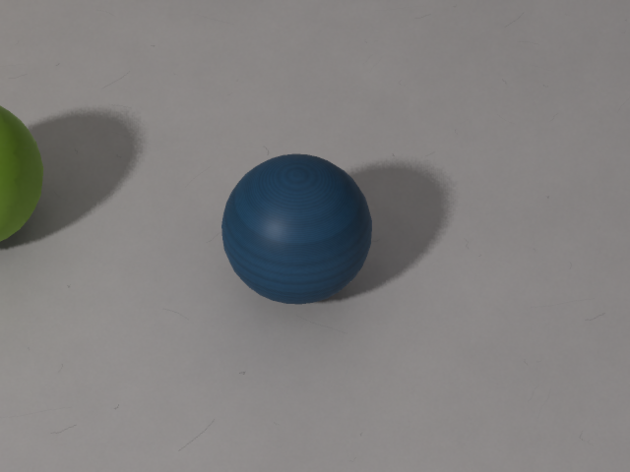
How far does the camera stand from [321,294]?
0.393 m

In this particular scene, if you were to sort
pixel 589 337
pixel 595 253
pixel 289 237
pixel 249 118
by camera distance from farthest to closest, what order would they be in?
1. pixel 249 118
2. pixel 595 253
3. pixel 589 337
4. pixel 289 237

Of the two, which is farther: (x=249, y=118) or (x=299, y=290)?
(x=249, y=118)

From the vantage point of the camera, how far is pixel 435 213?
1.481 feet

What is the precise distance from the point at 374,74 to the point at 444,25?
0.055m

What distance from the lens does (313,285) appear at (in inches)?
15.21

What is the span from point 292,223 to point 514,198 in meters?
0.125

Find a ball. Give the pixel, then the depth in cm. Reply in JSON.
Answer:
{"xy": [296, 229], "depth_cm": 37.6}

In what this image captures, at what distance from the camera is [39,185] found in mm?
423

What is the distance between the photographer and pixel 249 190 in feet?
1.269

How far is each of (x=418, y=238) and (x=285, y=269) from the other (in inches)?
3.21

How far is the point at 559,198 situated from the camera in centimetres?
45.9

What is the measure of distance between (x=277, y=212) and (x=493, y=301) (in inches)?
3.90

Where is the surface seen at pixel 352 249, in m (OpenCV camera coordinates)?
(0.014, 0.005, 0.387)

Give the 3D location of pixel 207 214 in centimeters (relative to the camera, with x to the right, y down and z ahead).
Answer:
(-4.5, -0.9, 44.9)

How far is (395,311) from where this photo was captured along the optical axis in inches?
16.33

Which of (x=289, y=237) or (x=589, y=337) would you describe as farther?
(x=589, y=337)

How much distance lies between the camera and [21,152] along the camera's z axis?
40.9 centimetres
